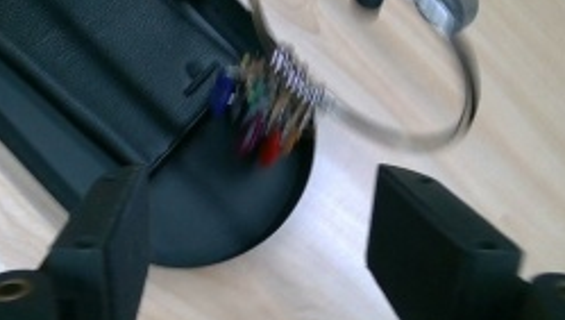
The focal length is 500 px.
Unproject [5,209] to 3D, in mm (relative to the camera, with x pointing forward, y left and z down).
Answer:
(265, 159, 28)

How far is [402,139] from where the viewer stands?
1.106ft

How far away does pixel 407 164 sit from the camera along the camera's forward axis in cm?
33.5

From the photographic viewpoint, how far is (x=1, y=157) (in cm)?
27.0

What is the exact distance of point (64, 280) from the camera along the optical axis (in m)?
0.069

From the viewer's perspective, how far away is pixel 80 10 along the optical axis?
293mm

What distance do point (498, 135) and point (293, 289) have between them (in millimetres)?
177

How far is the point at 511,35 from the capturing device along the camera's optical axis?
0.374 metres

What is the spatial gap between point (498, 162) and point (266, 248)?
0.557 ft

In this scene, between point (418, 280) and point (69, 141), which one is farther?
point (69, 141)

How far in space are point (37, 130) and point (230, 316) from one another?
0.518 ft

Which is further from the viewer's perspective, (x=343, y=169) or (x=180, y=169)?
(x=343, y=169)

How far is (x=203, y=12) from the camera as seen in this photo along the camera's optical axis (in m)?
0.313

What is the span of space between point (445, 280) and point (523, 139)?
0.313 meters

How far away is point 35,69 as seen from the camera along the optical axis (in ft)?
0.877

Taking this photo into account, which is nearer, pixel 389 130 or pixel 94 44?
pixel 94 44

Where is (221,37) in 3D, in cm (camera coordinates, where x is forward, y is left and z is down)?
(31.3, 3.9, -7.7)
